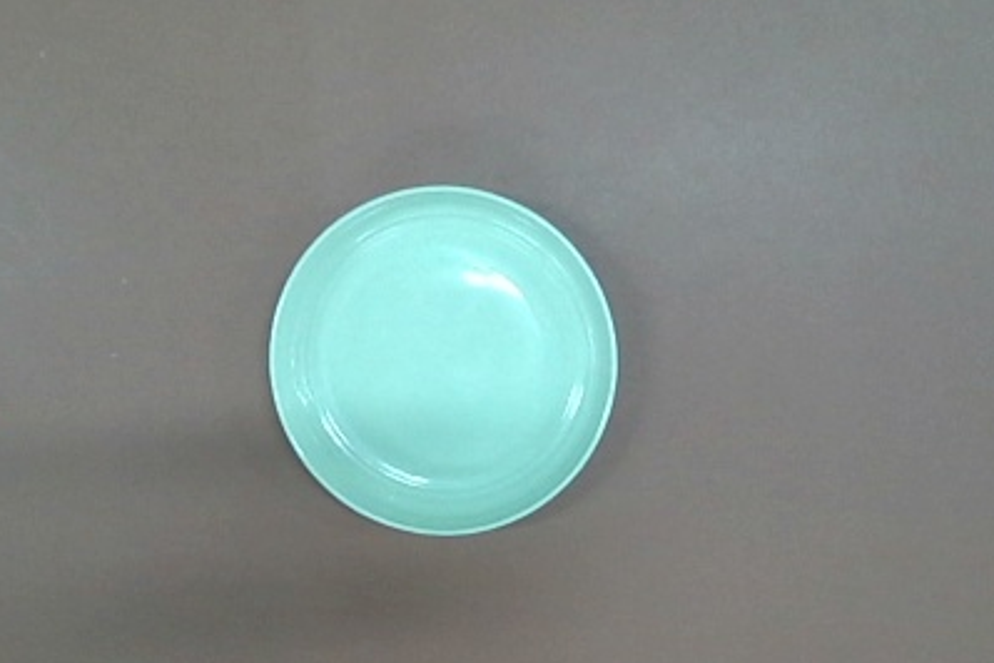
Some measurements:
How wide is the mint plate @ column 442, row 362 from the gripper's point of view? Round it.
0.20 meters
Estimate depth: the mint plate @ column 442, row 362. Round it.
0.57 meters
